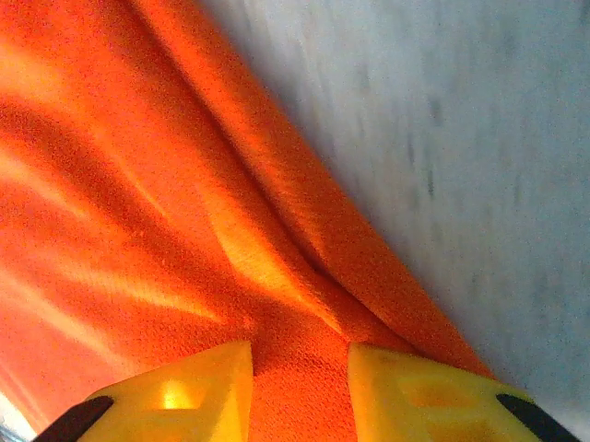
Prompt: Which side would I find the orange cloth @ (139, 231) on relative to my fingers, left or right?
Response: left

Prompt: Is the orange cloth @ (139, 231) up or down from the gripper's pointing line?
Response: up

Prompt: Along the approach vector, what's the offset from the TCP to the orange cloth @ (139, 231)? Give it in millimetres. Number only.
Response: 16

